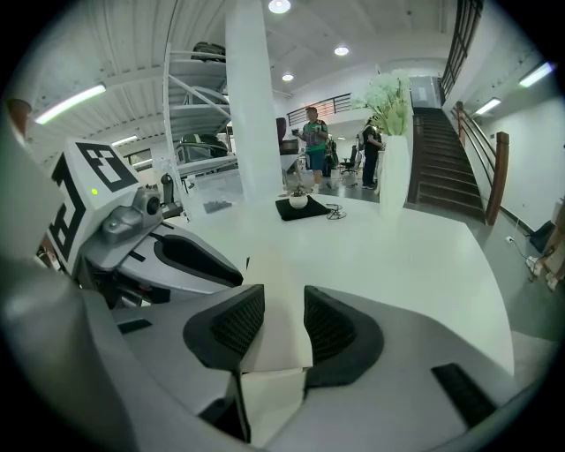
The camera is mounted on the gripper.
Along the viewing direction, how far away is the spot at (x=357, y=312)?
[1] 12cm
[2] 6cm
[2] 6cm
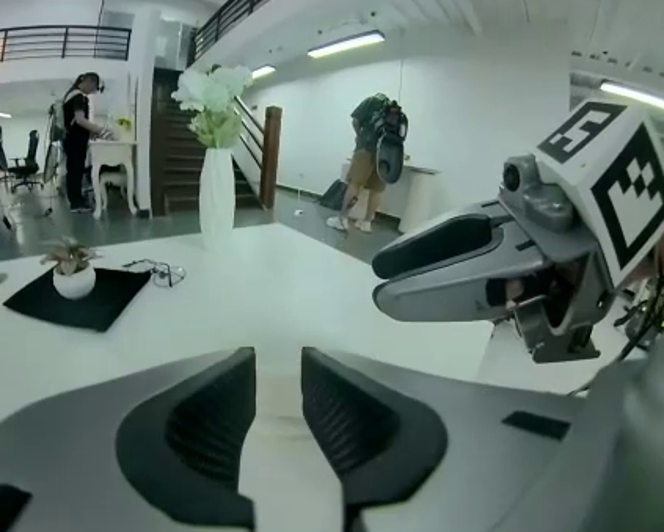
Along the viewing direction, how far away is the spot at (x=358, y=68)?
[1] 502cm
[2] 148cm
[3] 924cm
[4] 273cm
[4] 273cm
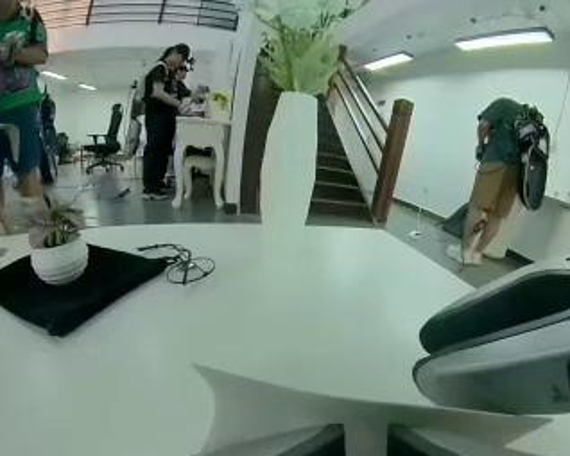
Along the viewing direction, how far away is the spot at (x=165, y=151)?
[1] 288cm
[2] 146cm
[1] 288cm
